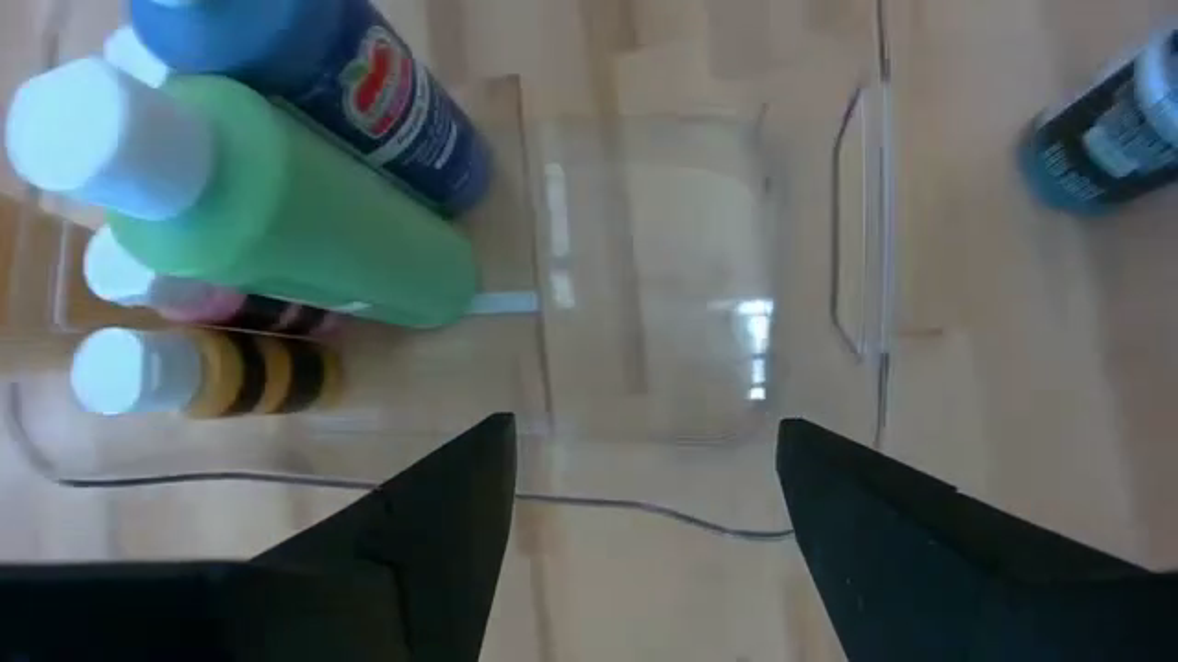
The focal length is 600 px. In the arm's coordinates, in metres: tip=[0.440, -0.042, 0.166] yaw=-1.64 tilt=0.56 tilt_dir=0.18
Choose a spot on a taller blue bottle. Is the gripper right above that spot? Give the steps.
Taller blue bottle: at (317, 52)
Going straight down, the gripper lands at: (672, 446)
Error right in the picture ~ -0.081 m
Error up in the picture ~ 0.096 m
Picture right, in the arm's axes = (cos(yaw), sin(yaw)) = (cos(-1.64), sin(-1.64)) = (-0.069, -0.998)
Picture up, in the arm's axes = (-sin(yaw), cos(yaw)) = (0.998, -0.069)
Move = error right * picture right + error up * picture up = -0.081 * (-0.069, -0.998) + 0.096 * (0.998, -0.069) = (0.101, 0.074) m
Target = tip + move = (0.440, -0.042) + (0.101, 0.074) = (0.541, 0.032) m
Length of the move = sqrt(0.101**2 + 0.074**2) = 0.125 m
Lined up (within 0.02 m)? 0.125 >= 0.02, so no
